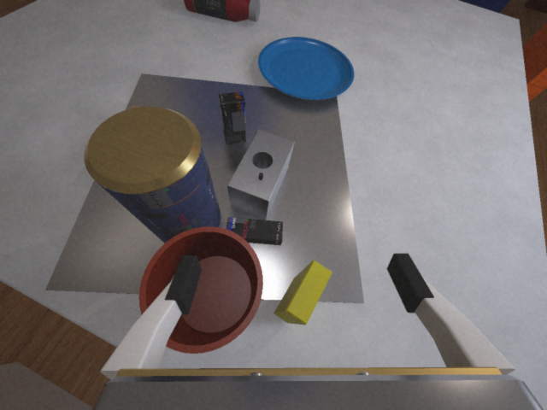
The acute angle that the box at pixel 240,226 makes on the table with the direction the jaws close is 4 deg.
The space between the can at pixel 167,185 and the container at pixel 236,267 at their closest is 0.5 cm.
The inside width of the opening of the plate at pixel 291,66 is 14.5 cm.
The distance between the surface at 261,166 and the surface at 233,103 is 7.0 cm.
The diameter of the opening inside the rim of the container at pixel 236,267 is 7.5 cm.
